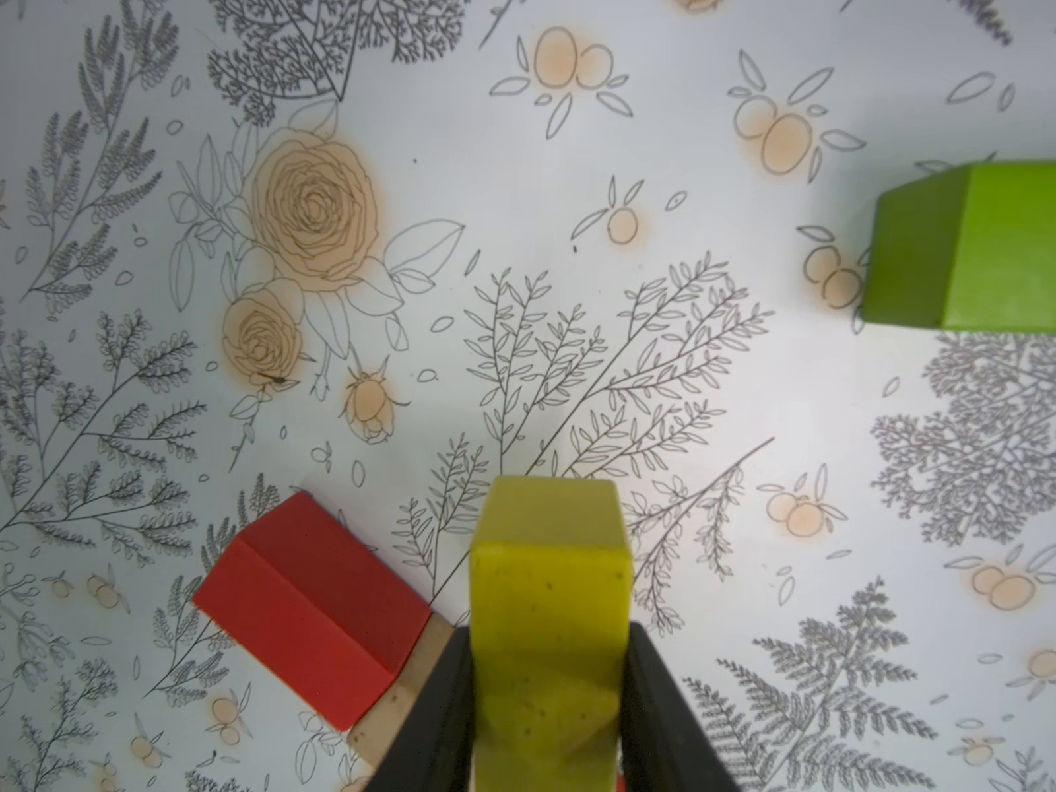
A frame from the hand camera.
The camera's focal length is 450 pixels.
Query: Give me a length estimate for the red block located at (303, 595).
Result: Somewhere around 6 cm.
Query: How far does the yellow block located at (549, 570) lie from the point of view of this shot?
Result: Around 7 cm.
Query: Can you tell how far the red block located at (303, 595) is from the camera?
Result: Somewhere near 12 cm.
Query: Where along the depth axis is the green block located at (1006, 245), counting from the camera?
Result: It's 8 cm away.
